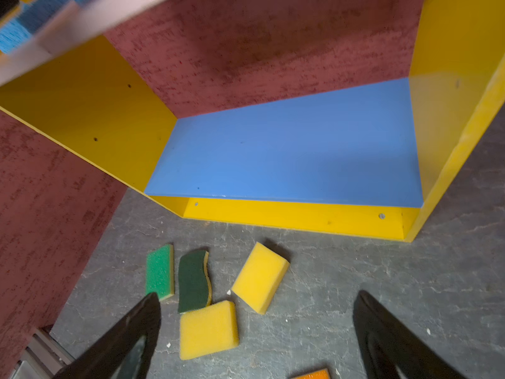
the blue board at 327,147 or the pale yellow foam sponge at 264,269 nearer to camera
The blue board

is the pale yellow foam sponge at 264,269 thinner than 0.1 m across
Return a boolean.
True

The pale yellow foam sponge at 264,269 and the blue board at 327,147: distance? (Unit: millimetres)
Approx. 231 mm

